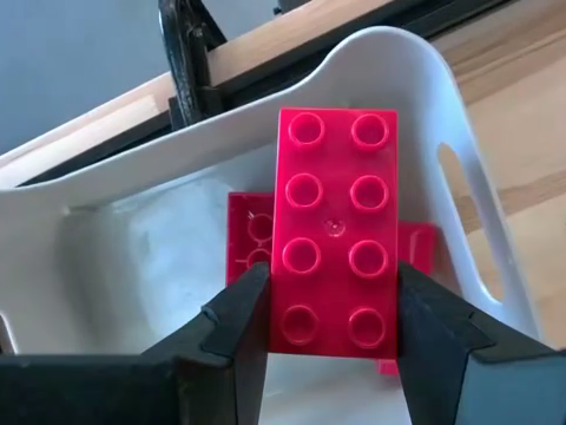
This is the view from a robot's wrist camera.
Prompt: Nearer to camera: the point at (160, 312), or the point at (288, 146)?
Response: the point at (288, 146)

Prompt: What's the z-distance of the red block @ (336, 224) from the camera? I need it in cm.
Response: ~9.5 cm

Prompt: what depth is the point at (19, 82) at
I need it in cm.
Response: ~121.0 cm

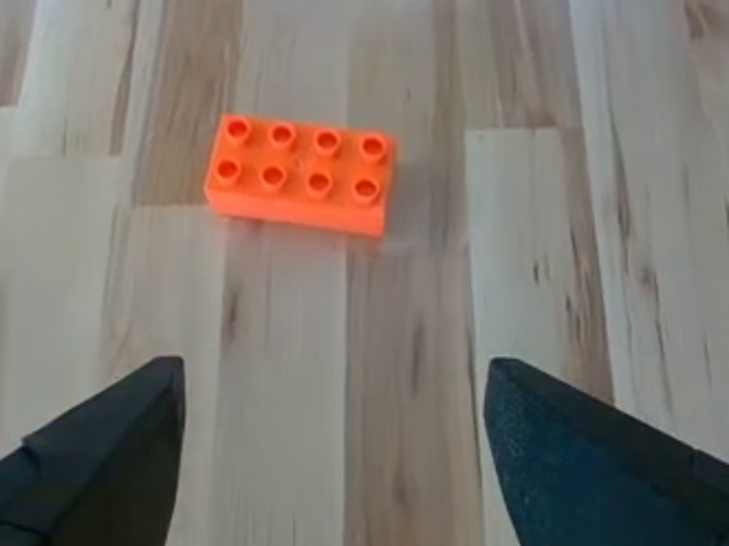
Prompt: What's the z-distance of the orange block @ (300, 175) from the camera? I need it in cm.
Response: ~24.7 cm

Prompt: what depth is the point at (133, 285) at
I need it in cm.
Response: ~25.4 cm

